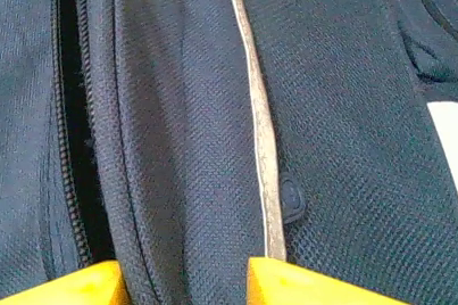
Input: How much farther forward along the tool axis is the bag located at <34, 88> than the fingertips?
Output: Around 5.3 centimetres to go.
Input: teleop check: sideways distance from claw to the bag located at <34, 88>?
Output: Maybe 4.4 centimetres left.
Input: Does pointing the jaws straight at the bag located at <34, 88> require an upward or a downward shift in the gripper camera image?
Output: The gripper should go up.
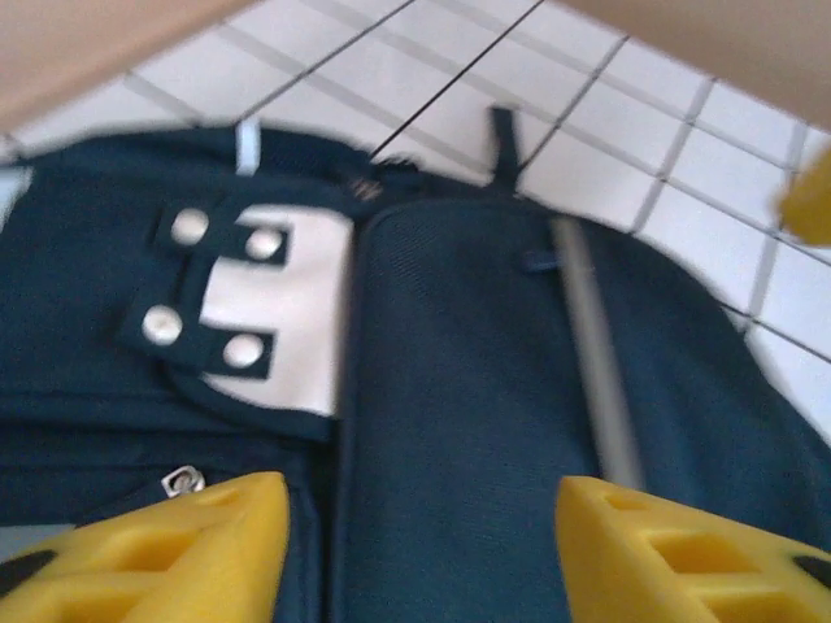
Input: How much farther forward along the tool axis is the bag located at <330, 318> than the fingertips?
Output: Around 13.3 centimetres to go.
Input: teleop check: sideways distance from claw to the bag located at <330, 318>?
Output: Maybe 3.9 centimetres left.
